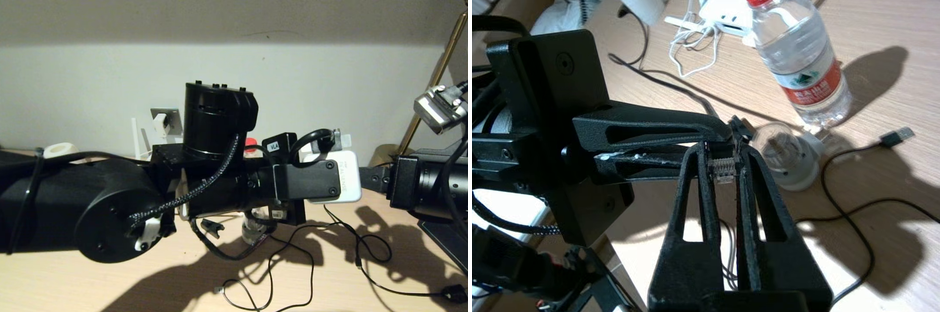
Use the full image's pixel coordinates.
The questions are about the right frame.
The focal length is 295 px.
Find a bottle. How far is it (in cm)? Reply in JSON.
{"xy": [800, 66], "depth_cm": 28.2}
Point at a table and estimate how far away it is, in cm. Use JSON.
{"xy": [904, 78], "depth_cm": 33.2}
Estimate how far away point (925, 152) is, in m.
0.29
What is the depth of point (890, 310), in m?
0.26
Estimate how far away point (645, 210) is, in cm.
49.7
